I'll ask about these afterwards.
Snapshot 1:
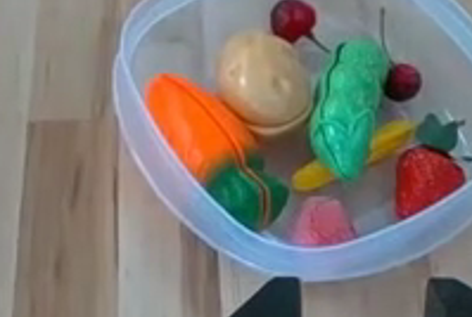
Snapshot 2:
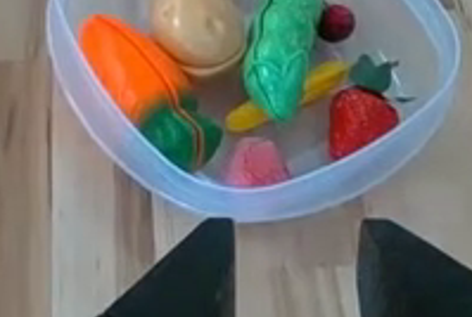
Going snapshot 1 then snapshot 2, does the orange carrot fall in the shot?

No.

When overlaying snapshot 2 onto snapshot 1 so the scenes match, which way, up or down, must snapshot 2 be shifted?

Down.

